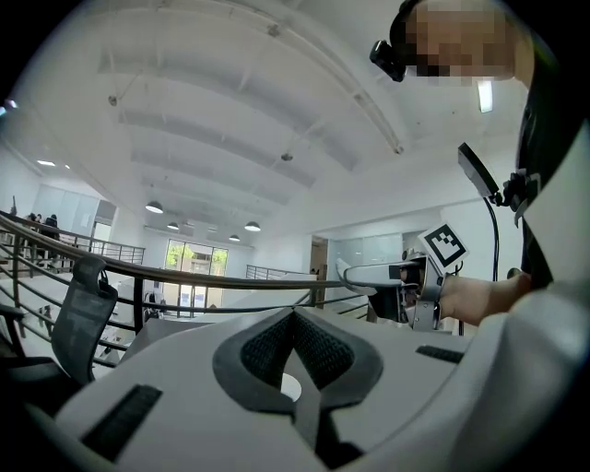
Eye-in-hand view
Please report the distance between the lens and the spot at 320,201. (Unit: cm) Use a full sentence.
The estimated depth of the spot at 320,201 from the camera is 395 centimetres.
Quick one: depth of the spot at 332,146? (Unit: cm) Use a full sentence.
Relative to the camera, the spot at 332,146 sits at a depth of 275 centimetres.
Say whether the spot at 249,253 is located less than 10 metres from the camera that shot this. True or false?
True
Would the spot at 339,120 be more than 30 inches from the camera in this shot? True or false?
True
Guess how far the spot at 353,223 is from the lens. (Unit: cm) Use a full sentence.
The distance between the lens and the spot at 353,223 is 302 centimetres.
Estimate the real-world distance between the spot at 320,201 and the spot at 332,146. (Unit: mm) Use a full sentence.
A straight line from the spot at 320,201 to the spot at 332,146 would be 1569 millimetres long.
